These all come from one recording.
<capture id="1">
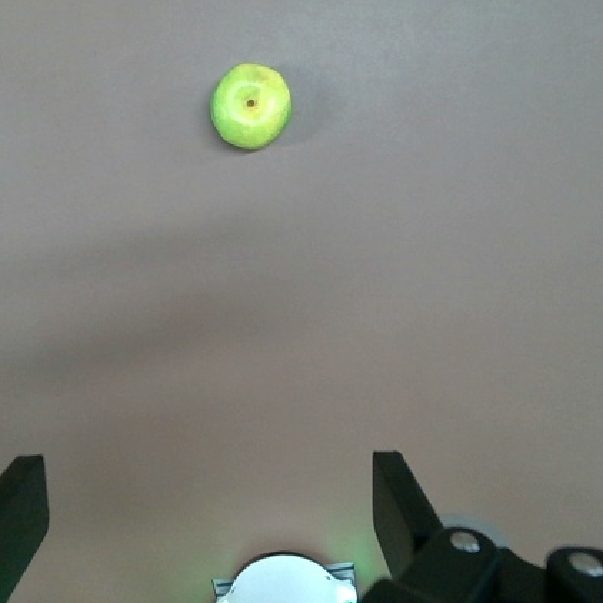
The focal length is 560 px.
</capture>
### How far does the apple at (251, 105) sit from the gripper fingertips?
42.2 cm

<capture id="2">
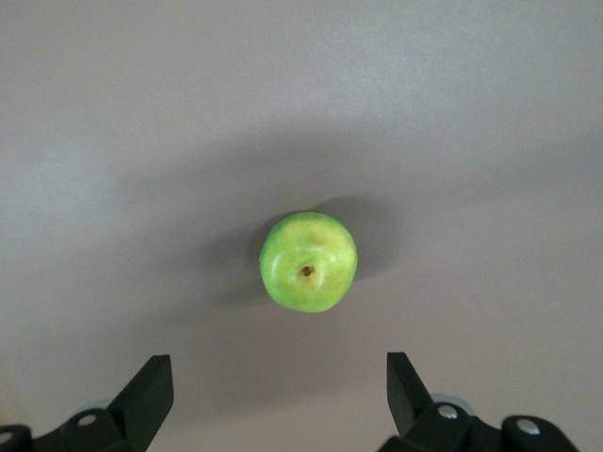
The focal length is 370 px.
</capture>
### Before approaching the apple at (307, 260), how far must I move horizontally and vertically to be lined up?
Right: 1.5 cm, then up: 2.0 cm

